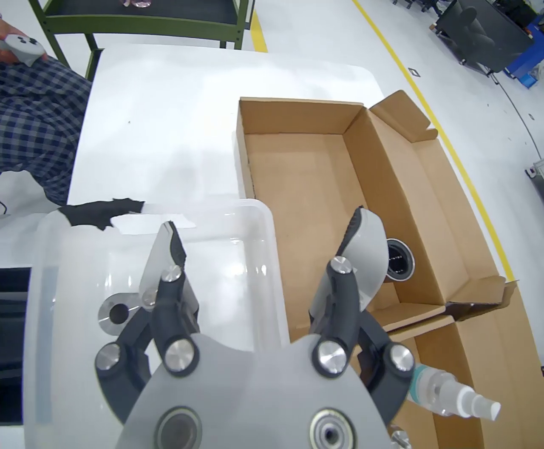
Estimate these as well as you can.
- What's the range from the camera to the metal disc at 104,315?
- 18.3 cm
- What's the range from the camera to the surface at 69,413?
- 18.5 cm
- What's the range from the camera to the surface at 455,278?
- 28.4 cm
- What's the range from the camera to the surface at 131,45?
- 36.8 cm
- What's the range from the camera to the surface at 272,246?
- 18.9 cm
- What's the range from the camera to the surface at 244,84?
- 38.5 cm
